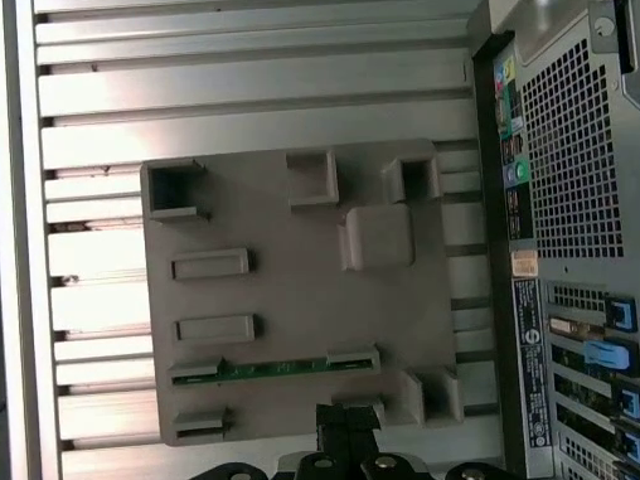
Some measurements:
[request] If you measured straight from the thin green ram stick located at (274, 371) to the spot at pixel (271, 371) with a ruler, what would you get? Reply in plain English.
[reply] Between the thin green ram stick located at (274, 371) and the spot at pixel (271, 371), the distance is 0.2 centimetres.
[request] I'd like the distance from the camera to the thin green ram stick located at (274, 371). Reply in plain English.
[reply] The image puts the thin green ram stick located at (274, 371) at a depth of 34.7 centimetres.
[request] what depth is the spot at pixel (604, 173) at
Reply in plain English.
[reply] The range from the camera to the spot at pixel (604, 173) is 24.4 centimetres.
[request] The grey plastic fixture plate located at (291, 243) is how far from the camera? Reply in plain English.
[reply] Relative to the camera, the grey plastic fixture plate located at (291, 243) sits at a depth of 36.1 centimetres.
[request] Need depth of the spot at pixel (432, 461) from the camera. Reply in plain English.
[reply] From where the picture was taken, the spot at pixel (432, 461) is about 36.6 centimetres away.
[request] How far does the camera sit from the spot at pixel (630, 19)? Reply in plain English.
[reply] The estimated depth of the spot at pixel (630, 19) from the camera is 22.5 centimetres.
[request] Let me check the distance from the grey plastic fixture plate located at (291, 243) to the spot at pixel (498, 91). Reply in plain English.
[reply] The distance separating the grey plastic fixture plate located at (291, 243) and the spot at pixel (498, 91) is roughly 18.1 centimetres.
